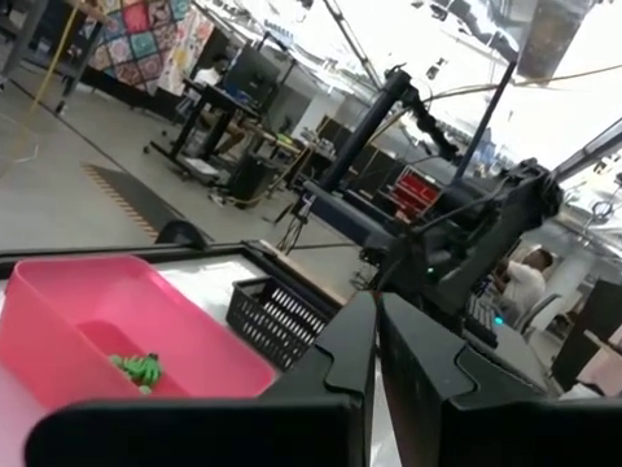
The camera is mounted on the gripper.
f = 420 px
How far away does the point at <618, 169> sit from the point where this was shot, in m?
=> about 3.815 m
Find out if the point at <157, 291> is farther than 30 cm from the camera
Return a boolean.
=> true
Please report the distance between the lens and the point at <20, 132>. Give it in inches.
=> about 122.5 in
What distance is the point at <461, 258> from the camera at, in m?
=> about 0.536 m
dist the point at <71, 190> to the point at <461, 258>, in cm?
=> about 279.8 cm
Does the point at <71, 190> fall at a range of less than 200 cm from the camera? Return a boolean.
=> false
